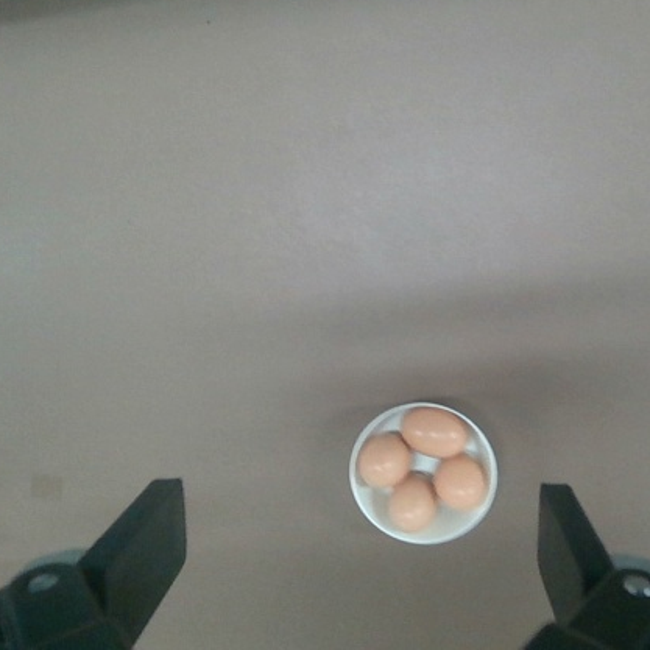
Q1. Robot self-check: advance 7 inches in gripper direction; still short of the white bowl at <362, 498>?
A1. yes

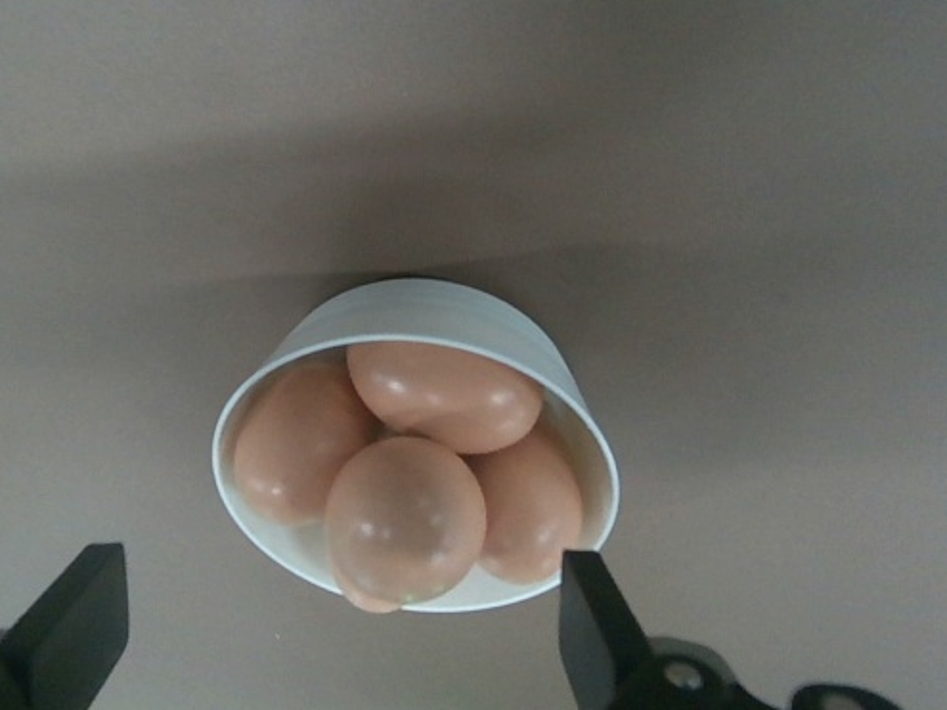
Q2. Robot self-check: advance 0.9 inches in gripper direction; still short of the bowl at <433, 314>?
A2. yes

